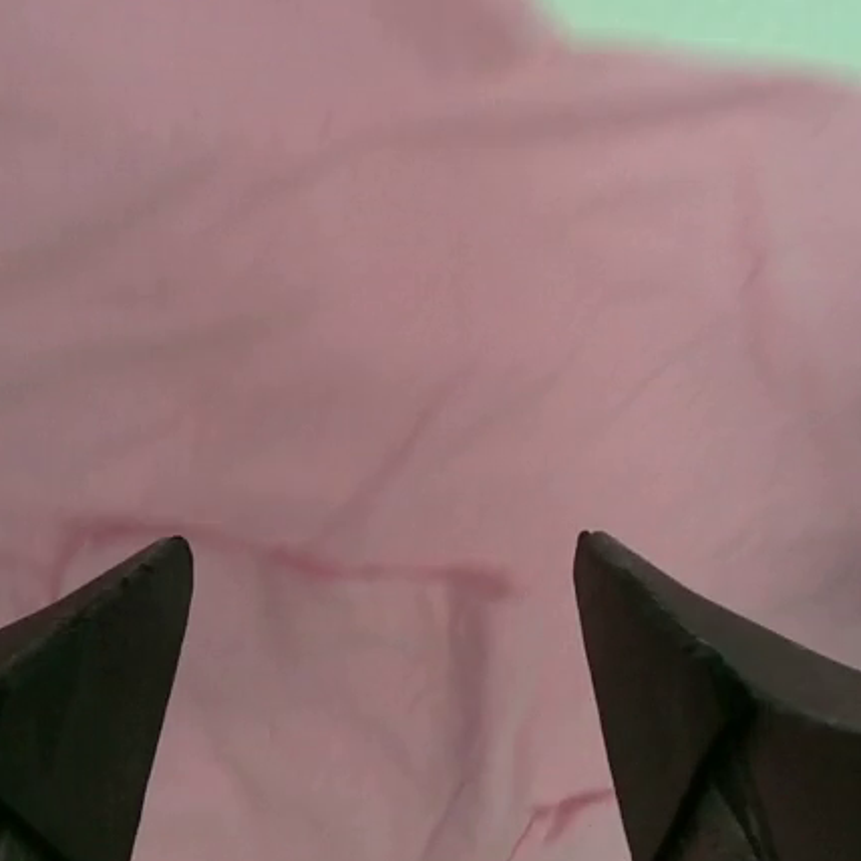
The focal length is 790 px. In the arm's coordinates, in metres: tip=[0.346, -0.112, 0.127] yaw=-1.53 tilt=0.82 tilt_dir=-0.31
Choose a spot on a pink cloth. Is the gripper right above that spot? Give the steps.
Pink cloth: at (256, 242)
Where the gripper would land: (280, 466)
Gap right in the picture ~ -0.007 m
Gap up in the picture ~ 0.069 m
Picture right, in the arm's axes = (cos(yaw), sin(yaw)) = (cos(-1.53), sin(-1.53)) = (0.041, -0.999)
Picture up, in the arm's axes = (-sin(yaw), cos(yaw)) = (0.999, 0.041)
Move = gap right * picture right + gap up * picture up = -0.007 * (0.041, -0.999) + 0.069 * (0.999, 0.041) = (0.069, 0.010) m
Goal = tip + move = (0.346, -0.112) + (0.069, 0.010) = (0.415, -0.102) m
Distance to move = sqrt(0.069**2 + 0.010**2) = 0.070 m
Lined up (within 0.02 m)? 0.070 >= 0.02, so no
